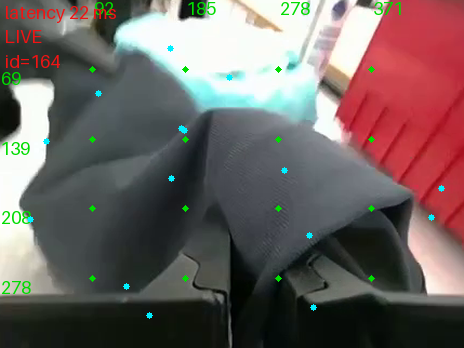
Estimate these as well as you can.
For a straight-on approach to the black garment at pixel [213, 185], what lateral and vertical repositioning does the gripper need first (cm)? Just 0.8 centimeters left and 1.7 centimeters up.
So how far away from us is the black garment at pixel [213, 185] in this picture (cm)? Approximately 9.6 centimeters.
